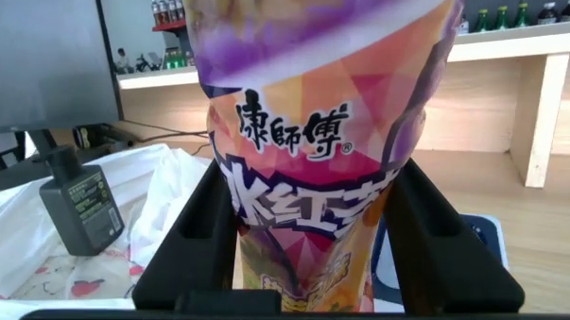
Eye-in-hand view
Q: Compare the depth of the shopping bag near column 165, row 191 and the bottle near column 316, row 176. Which is farther?
[A] the bottle
[B] the shopping bag
A: B
Q: Please tell me the depth of pixel column 17, row 38 as seen from the camera.
[A] 2937 mm
[B] 1353 mm
[C] 623 mm
A: C
Q: How far back from the lens is pixel column 69, row 49?
[A] 608 mm
[B] 1319 mm
[C] 129 mm
[D] 280 mm
A: A
Q: Farther one, pixel column 176, row 77 or pixel column 325, row 179?
[A] pixel column 176, row 77
[B] pixel column 325, row 179
A: A
